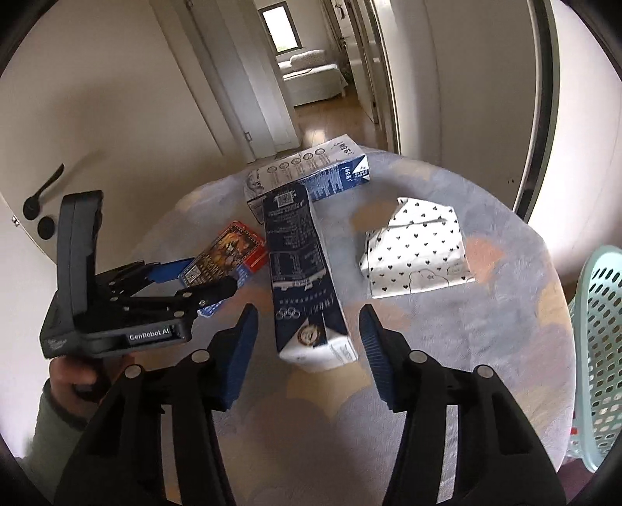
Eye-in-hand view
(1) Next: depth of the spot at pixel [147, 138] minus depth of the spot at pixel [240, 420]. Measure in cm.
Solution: 43.8 cm
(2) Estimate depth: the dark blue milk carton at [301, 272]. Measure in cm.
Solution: 13.8 cm
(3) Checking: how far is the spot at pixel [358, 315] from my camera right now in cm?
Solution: 16.7 cm
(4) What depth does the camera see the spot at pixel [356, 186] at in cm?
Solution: 25.1 cm
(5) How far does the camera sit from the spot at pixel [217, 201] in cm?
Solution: 31.6 cm
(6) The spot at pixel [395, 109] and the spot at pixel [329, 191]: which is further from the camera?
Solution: The spot at pixel [395, 109]
